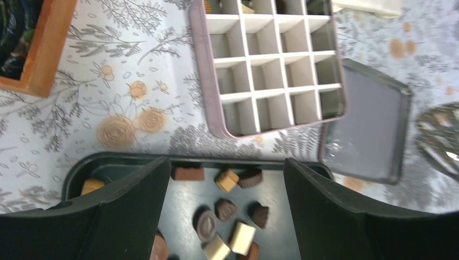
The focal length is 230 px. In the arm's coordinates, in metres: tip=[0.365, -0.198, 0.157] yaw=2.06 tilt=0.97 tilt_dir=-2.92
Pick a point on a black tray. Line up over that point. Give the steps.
Black tray: at (364, 146)
Spot straight below the gripper: (184, 152)
Error right in the image ≈ 0.304 m
Error up in the image ≈ 0.007 m
Image right, in the arm's axes = (cos(yaw), sin(yaw)) = (cos(2.06), sin(2.06)) = (-0.470, 0.883)
Image up, in the arm's axes = (-sin(yaw), cos(yaw)) = (-0.883, -0.470)
Move = error right × image right + error up × image up = 0.304 × (-0.470, 0.883) + 0.007 × (-0.883, -0.470) = (-0.149, 0.265) m
Target = tip + move = (0.365, -0.198) + (-0.149, 0.265) = (0.216, 0.067) m
Length of the move = √((-0.149)² + 0.265²) = 0.304 m
Already lined up (within 0.02 m)? 0.304 ≥ 0.02, so no
